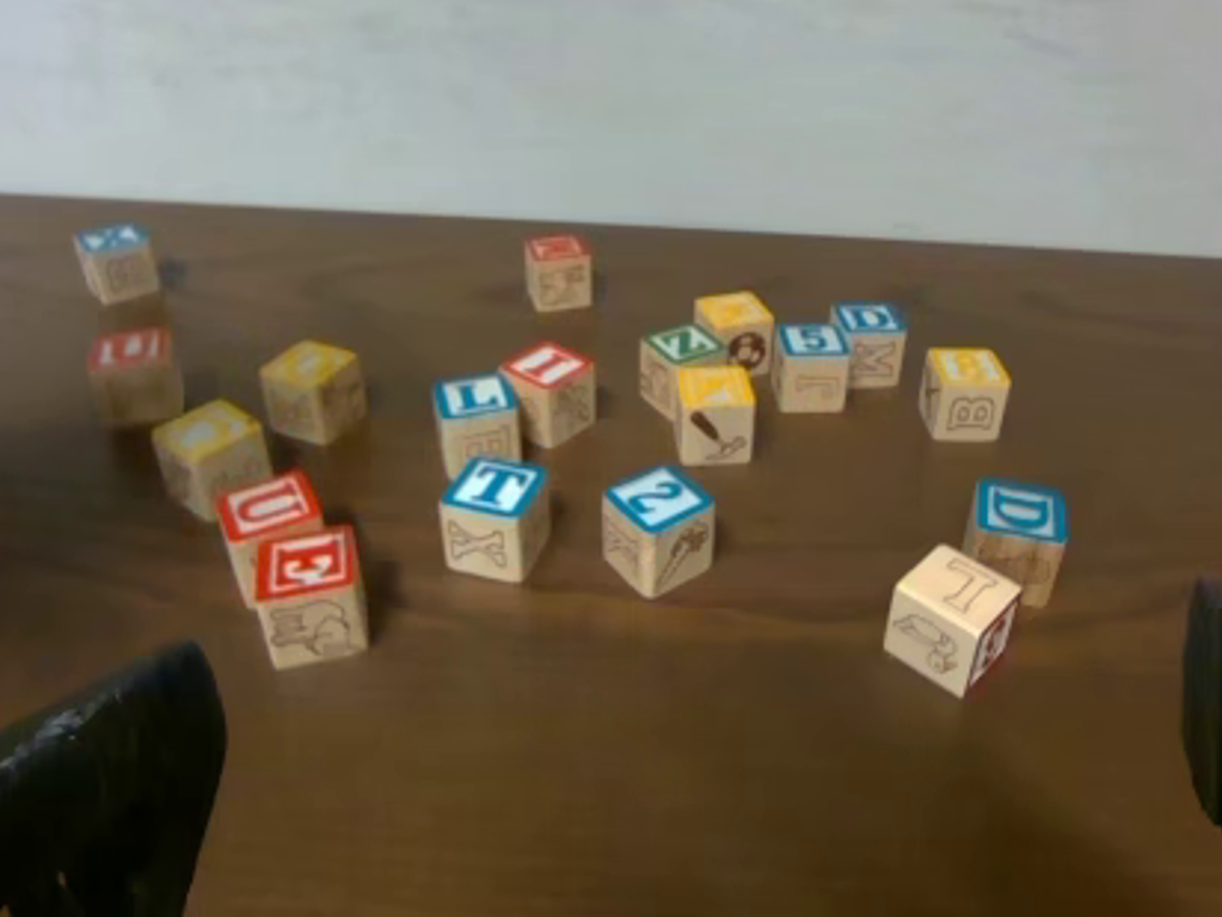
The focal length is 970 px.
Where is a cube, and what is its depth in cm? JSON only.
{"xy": [496, 505], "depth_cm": 33.2}
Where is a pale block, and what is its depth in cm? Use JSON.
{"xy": [962, 381], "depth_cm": 41.6}
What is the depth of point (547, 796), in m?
0.273
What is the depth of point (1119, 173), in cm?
59.5
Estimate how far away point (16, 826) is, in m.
0.065
